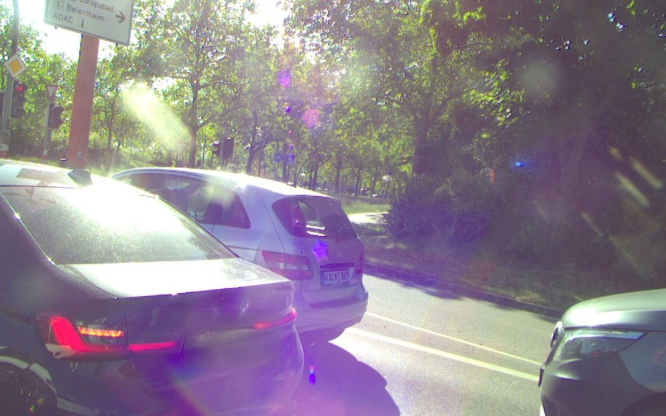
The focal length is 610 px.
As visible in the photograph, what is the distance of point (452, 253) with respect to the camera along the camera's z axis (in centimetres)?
1550

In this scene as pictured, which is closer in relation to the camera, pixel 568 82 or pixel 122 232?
pixel 122 232

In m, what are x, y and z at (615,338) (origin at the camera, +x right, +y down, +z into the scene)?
(1.66, 0.74, 3.72)

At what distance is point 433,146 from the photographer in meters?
32.7

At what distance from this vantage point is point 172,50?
37.9 m

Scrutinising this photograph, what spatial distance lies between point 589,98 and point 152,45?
2705 cm

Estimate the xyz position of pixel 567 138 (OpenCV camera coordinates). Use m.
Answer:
(4.89, -1.41, 13.01)

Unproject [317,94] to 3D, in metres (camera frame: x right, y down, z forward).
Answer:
(-0.79, -5.25, 29.11)

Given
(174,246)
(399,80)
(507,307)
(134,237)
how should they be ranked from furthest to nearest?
(399,80)
(507,307)
(174,246)
(134,237)

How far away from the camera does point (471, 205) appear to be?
610 inches

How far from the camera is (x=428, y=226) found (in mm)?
16895

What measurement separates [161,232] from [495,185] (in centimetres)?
1504

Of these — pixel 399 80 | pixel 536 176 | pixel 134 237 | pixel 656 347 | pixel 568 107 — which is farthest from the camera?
pixel 399 80

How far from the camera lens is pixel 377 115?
2792 centimetres

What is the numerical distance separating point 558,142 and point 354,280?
374 inches

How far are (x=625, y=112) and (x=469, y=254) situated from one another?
16.9 ft

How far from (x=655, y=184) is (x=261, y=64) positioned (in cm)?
2340

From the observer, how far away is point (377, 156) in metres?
77.9

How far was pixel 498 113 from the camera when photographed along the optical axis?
583 inches

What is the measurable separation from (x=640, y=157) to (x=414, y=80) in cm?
1753

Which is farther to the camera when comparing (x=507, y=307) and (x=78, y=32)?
(x=78, y=32)

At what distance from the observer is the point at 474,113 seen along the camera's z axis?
16203mm

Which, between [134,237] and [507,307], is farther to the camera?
[507,307]
